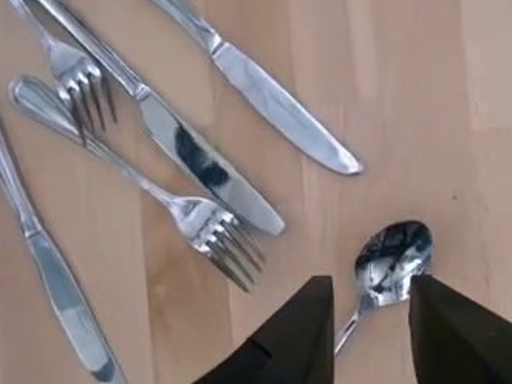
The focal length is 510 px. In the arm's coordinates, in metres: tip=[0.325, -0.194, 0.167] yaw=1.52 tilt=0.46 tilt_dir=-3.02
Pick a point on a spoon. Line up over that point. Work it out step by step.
Spoon: pixel (389, 260)
Going straight down, the gripper lands at: (367, 282)
Offset right in the picture ≈ 0.010 m
Offset up in the picture ≈ 0.012 m
Picture right, in the arm's axes = (cos(yaw), sin(yaw)) = (cos(1.52), sin(1.52)) = (0.051, 0.999)
Picture up, in the arm's axes = (-sin(yaw), cos(yaw)) = (-0.999, 0.051)
Move = offset right × picture right + offset up × picture up = 0.010 × (0.051, 0.999) + 0.012 × (-0.999, 0.051) = (-0.011, 0.011) m
Goal = tip + move = (0.325, -0.194) + (-0.011, 0.011) = (0.314, -0.183) m
Distance to move = √((-0.011)² + 0.011²) = 0.016 m
Lined up to begin with (within 0.02 m)? 0.016 < 0.02, so yes
